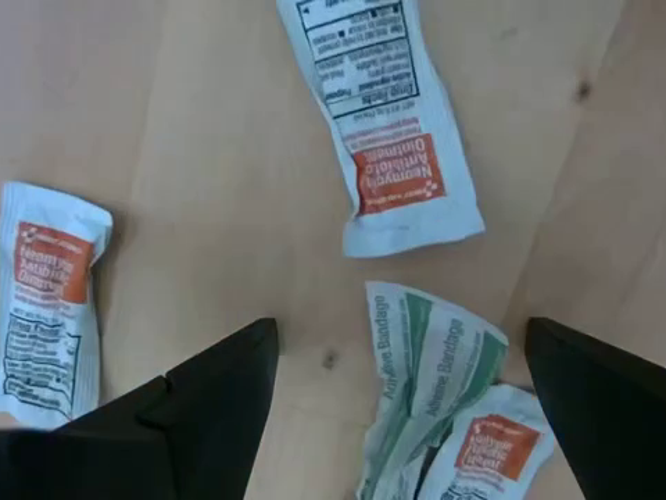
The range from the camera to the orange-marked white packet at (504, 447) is 0.107 meters.
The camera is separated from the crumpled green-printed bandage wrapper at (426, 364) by 0.106 meters.
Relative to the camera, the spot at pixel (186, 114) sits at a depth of 0.100 meters.
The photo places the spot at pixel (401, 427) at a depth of 0.109 meters.
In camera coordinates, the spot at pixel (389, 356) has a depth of 0.107 meters.
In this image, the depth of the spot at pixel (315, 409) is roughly 0.111 meters.
